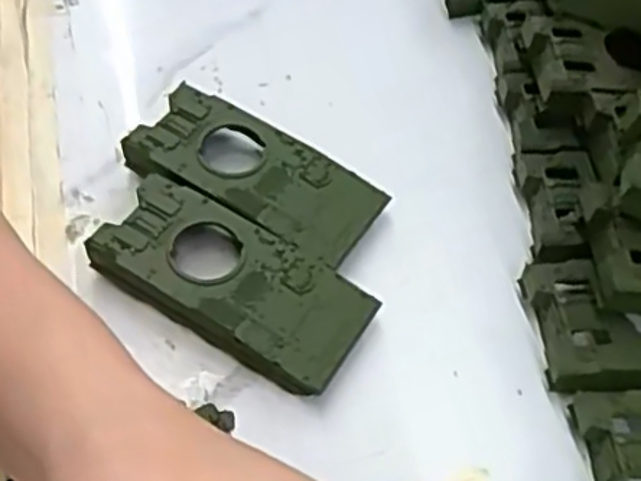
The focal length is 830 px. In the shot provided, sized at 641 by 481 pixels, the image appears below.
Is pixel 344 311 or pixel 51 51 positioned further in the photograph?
pixel 51 51

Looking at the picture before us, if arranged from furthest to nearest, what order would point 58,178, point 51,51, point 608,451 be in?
point 51,51, point 58,178, point 608,451

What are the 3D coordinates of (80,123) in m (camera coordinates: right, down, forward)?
(-0.112, -0.055, 0.379)

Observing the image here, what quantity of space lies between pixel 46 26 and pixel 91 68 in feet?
0.14

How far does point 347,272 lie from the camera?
1.058 ft

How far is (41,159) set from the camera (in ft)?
1.16

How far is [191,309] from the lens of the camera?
301 millimetres

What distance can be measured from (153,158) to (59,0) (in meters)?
0.14

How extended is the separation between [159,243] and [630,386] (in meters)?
0.17

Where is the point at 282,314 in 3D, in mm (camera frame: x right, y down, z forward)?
(-14, 27, 305)

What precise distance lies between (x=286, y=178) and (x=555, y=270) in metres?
0.11

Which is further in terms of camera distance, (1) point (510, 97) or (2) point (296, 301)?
(1) point (510, 97)

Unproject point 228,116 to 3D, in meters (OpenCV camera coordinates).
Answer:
(-0.040, -0.054, 0.358)

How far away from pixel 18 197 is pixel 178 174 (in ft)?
0.24

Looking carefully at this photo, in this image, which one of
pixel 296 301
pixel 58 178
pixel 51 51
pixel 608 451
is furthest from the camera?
pixel 51 51

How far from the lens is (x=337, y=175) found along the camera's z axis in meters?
0.35

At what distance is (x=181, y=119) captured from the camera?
351mm

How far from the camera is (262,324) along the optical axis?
30.1 cm

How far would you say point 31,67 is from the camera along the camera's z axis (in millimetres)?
389

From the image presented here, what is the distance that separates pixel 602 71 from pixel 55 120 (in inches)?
9.28

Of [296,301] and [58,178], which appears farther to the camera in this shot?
[58,178]

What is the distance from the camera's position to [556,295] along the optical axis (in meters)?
0.31

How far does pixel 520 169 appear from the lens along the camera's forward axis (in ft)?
1.17
